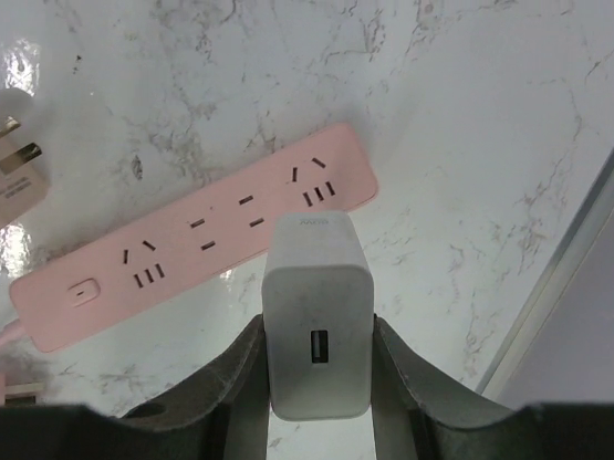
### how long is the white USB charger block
about 2.8 inches

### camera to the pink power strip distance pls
about 9.2 inches

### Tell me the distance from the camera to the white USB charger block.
about 4.8 inches

